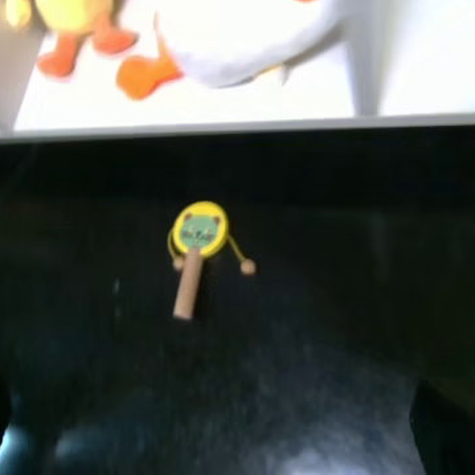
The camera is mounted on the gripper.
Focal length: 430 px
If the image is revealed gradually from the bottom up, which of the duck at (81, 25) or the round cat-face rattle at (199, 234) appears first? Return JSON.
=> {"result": "the round cat-face rattle"}
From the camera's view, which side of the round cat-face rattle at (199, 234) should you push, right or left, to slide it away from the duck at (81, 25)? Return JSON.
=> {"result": "left"}
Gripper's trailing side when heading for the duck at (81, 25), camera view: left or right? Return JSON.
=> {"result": "right"}
